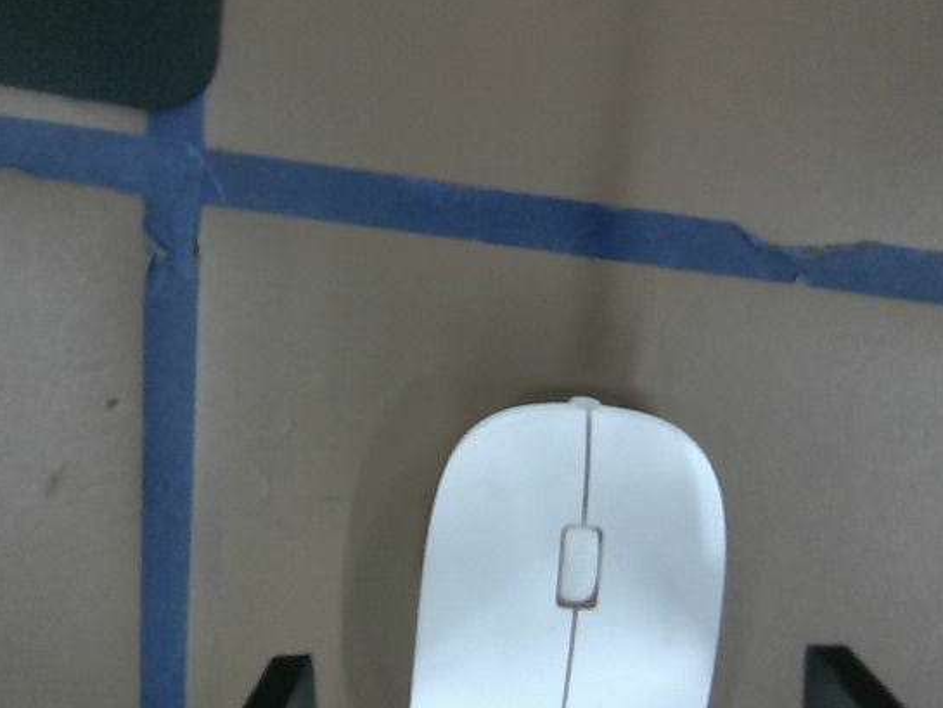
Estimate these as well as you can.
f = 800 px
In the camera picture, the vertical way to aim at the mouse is up.
